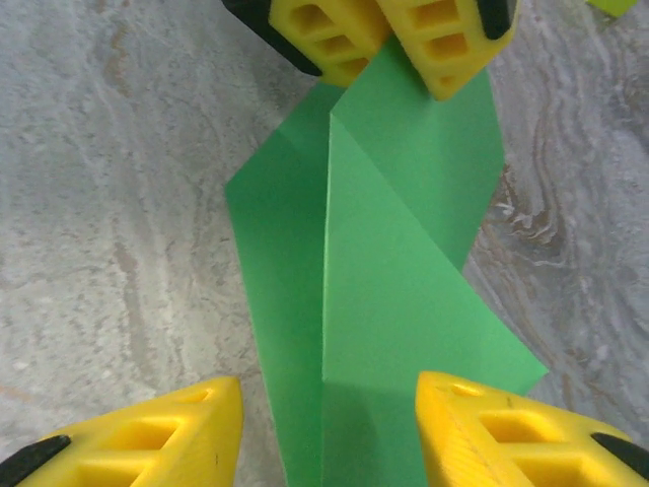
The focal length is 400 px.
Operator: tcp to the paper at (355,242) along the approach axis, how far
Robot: 1.9 centimeters
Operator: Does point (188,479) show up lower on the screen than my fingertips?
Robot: yes
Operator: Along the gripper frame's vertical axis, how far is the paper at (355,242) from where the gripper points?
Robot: up by 3.0 centimeters
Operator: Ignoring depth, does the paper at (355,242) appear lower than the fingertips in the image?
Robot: no
